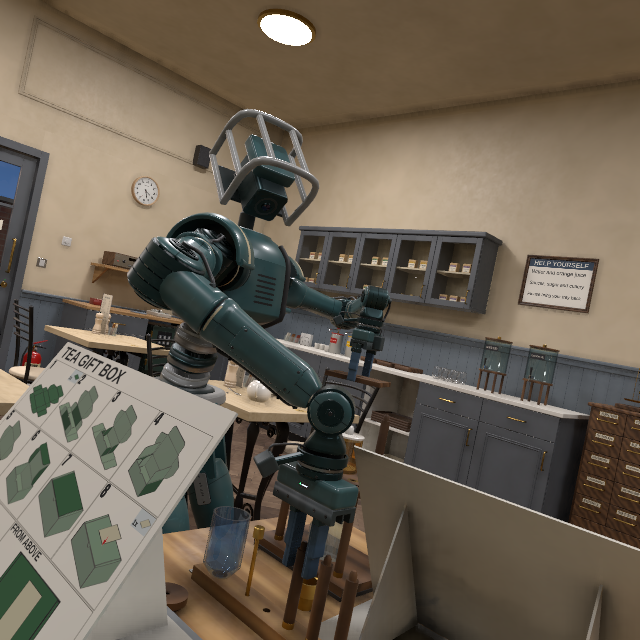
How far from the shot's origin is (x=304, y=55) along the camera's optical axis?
495.0 cm

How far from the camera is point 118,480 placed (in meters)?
0.57

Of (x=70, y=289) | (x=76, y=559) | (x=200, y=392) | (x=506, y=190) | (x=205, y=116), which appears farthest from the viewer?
(x=205, y=116)

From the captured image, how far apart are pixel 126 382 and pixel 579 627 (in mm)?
618

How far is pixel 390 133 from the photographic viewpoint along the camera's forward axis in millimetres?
5849

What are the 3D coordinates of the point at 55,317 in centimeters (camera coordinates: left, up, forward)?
(253.9, 2.4, 538.4)

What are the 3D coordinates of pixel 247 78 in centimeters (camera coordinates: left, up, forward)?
(73.6, 245.1, 569.1)

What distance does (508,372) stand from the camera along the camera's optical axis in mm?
4588

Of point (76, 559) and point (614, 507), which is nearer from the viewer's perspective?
point (76, 559)

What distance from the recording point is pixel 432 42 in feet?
14.15

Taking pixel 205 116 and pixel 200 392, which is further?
pixel 205 116

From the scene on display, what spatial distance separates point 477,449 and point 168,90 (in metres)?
4.70

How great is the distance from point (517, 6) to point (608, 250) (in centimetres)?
184.2

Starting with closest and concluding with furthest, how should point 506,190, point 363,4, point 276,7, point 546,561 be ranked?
point 546,561 → point 363,4 → point 276,7 → point 506,190

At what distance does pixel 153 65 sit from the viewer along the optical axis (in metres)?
5.74

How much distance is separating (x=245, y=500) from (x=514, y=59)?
3778 millimetres

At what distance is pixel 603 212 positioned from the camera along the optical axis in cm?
427.3

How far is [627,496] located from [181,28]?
502.6 centimetres

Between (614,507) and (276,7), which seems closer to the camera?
(614,507)

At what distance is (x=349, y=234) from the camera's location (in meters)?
5.64

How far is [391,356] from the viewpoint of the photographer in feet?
17.74

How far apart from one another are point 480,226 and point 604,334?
1.42 m

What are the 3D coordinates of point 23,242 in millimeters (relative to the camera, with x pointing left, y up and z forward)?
(2690, 703, 5087)
